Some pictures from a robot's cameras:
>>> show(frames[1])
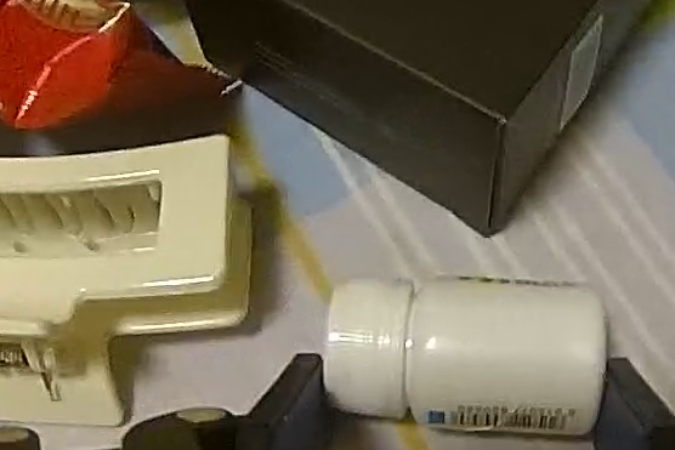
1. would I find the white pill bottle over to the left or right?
right
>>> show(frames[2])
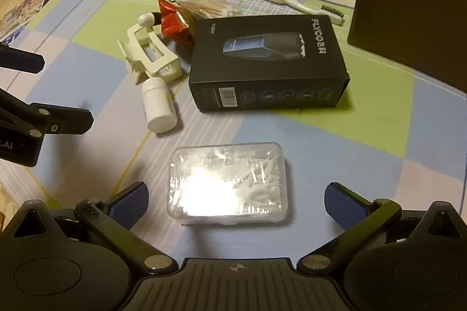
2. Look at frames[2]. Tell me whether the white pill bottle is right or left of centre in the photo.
left
